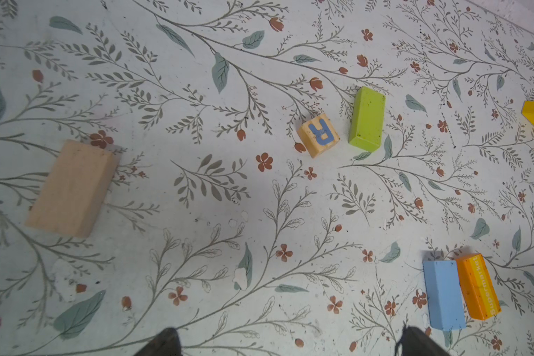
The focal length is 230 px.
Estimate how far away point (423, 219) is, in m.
0.26
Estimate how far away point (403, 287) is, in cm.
23.2
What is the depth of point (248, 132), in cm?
22.0
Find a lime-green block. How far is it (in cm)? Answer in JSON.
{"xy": [366, 119], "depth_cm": 24.5}
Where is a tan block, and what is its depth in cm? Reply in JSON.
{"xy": [71, 188], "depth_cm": 15.9}
